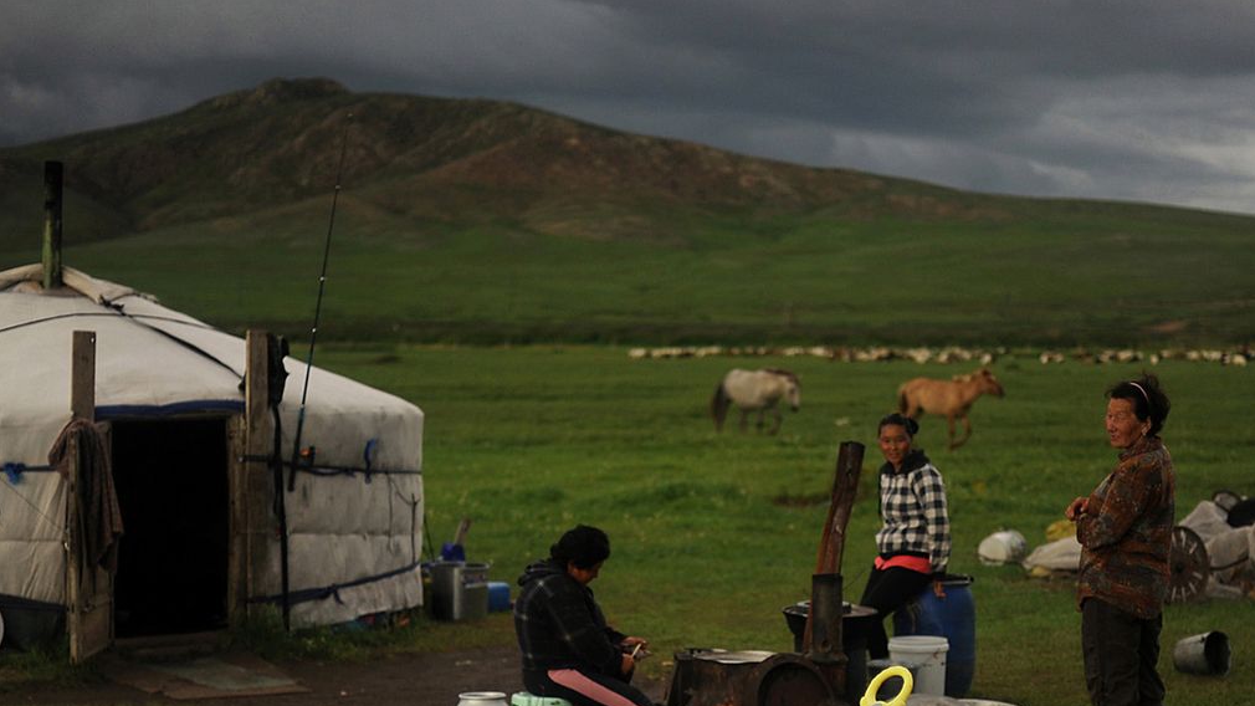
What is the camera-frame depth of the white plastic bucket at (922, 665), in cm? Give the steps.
Opposite edges: (918, 635), (918, 694)
Physical span across the line of sight ≈ 28.3 cm
Span in pixels = 694 - 635 = 59 px
Focal length ≈ 1670 px
Depth = focal length * physical span / span in pixels = 1670 * 28.3 / 59 = 801.0 cm
